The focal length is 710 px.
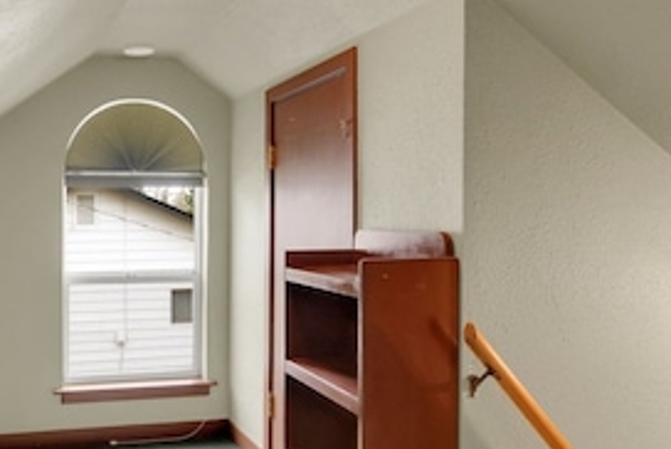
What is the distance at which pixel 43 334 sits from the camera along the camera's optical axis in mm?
3190

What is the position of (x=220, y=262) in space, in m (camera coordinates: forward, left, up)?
(3.61, 0.60, -0.20)

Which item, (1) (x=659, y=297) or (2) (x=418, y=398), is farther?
(1) (x=659, y=297)

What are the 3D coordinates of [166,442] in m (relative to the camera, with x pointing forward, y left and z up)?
(3.37, 0.84, -1.10)

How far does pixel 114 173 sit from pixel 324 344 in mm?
1628

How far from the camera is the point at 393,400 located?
70.3 inches

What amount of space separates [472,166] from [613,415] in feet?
2.59

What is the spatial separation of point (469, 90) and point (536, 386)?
2.52 feet

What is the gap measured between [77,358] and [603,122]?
98.1 inches

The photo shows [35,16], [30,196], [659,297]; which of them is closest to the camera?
[35,16]

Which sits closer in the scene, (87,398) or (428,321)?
(428,321)

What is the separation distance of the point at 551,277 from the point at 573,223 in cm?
15

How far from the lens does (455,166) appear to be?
1923 millimetres

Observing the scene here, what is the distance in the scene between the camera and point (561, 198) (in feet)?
6.60

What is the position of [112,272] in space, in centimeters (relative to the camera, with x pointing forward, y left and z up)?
(344, 114, -24)

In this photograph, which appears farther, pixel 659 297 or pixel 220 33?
pixel 220 33

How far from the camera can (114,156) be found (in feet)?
11.2

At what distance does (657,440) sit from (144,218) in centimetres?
238

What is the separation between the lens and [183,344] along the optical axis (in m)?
3.58

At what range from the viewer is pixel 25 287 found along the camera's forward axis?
3.17 meters

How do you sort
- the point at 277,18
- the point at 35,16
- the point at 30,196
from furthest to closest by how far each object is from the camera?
the point at 30,196
the point at 277,18
the point at 35,16

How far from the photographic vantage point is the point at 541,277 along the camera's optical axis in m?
1.98

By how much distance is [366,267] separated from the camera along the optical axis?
1764 millimetres
